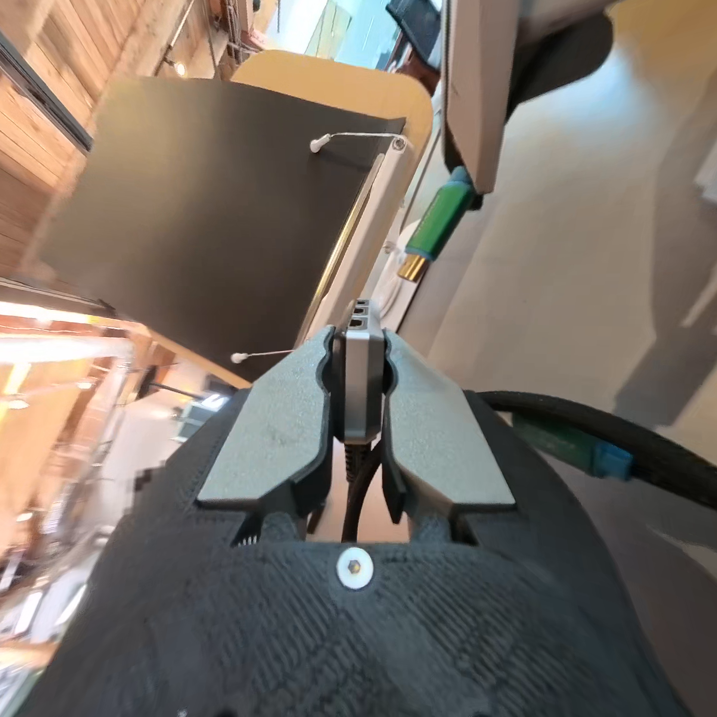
Prompt: what's the gap in depth from the spot at <342, 428> to the spot at <55, 215>
(in metres) No need to be exact. Digits only.
Response: 3.1

Prompt: Depth reading at the spot at <202, 8> (metres)? No need to be exact. Digits only.
Response: 4.2

Prompt: Compare the spot at <419, 44> with the spot at <140, 109>: which one is closer to the camera?
Response: spot at <140, 109>

Prompt: Does the spot at <295, 320> appear closer to the camera than the spot at <2, 158> in this picture? Answer yes or no.
Response: yes

Prompt: Please determine how far apart the spot at <55, 215> and the spot at <419, 44> are. (in metres) No need to be exact. Digits only.
Response: 3.8

Prompt: Distance from the spot at <202, 8> to the spot at <140, 109> (metres)? No need to be exact. Digits only.
Response: 6.3

